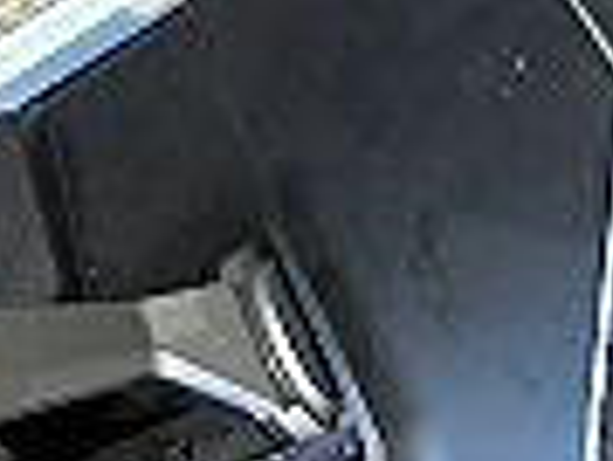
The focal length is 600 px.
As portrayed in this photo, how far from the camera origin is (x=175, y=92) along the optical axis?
53.5cm

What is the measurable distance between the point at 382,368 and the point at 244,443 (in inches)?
4.21

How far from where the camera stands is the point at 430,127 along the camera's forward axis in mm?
422

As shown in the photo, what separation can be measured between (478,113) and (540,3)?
0.264 ft

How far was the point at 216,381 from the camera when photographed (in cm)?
28.0

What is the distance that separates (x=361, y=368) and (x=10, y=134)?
0.383 m

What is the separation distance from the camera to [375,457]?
0.372 meters

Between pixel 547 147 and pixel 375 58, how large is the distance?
0.434 ft

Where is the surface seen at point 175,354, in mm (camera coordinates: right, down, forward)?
(-59, 56, 263)

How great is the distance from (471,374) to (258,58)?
279 mm

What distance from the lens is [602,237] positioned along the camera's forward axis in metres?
0.379

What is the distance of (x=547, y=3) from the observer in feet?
1.361

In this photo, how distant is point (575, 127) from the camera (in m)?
0.396

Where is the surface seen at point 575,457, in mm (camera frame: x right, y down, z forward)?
(155, 133, 359)

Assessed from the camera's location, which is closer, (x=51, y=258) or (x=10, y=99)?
(x=51, y=258)

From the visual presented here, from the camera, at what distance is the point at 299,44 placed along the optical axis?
0.464m

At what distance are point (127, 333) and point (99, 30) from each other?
635mm

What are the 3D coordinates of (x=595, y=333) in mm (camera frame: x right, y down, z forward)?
(169, 61, 369)

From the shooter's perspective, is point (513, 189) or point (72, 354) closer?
point (72, 354)

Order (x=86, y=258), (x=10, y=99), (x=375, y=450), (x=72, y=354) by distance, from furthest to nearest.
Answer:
1. (x=10, y=99)
2. (x=86, y=258)
3. (x=375, y=450)
4. (x=72, y=354)

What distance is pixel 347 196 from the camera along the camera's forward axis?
16.88 inches

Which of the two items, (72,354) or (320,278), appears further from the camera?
(320,278)

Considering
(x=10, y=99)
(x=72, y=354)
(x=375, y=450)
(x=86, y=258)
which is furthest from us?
(x=10, y=99)
